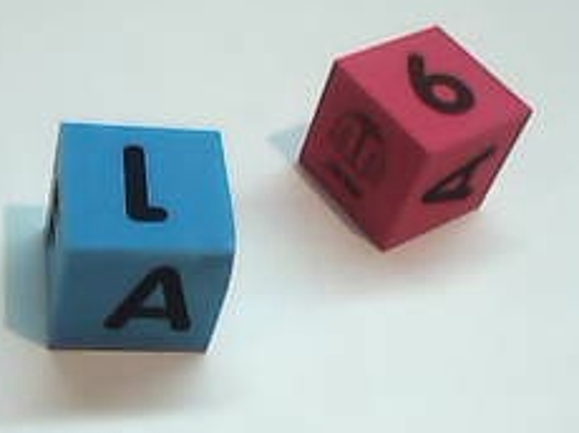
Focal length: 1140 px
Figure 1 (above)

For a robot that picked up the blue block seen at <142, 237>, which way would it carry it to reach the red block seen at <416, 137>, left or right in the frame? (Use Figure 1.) right
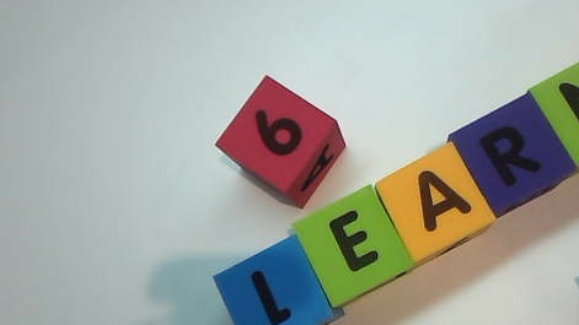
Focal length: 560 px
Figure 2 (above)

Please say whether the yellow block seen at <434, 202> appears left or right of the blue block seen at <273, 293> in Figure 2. right
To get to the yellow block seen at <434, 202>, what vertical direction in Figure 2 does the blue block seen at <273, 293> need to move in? up
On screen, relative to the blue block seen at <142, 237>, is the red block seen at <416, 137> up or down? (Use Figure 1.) up
